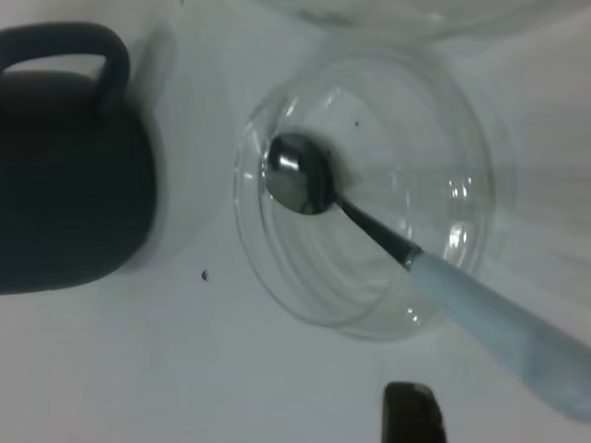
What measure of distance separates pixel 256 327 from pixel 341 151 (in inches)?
3.14

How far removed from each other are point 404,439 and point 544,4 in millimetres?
122

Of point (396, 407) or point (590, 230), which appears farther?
point (590, 230)

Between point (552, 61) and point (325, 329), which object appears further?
point (325, 329)

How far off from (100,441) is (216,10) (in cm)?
22.8

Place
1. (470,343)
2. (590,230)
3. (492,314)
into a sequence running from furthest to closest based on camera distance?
(470,343)
(590,230)
(492,314)

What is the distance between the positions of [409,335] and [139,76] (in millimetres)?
165

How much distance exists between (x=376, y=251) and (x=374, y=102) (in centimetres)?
4.5

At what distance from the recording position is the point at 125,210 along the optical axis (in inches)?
11.92

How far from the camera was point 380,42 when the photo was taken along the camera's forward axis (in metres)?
0.219

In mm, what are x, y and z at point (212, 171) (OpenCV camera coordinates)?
(-32, -19, 285)

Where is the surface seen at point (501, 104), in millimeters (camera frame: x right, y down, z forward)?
(52, -30, 194)

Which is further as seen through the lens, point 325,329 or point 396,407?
point 325,329

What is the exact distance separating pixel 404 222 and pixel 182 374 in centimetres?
14.2

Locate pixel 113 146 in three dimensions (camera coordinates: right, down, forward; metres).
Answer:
(-0.072, -0.030, 0.298)

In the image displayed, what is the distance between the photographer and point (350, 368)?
0.797 ft

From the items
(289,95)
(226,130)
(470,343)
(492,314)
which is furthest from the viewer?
(226,130)

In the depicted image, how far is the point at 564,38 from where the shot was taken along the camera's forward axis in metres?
0.180

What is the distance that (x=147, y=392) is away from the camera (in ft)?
1.114

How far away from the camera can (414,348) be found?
223 mm

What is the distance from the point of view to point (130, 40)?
31.5 cm

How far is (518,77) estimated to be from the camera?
189 millimetres

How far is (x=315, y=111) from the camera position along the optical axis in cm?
24.0
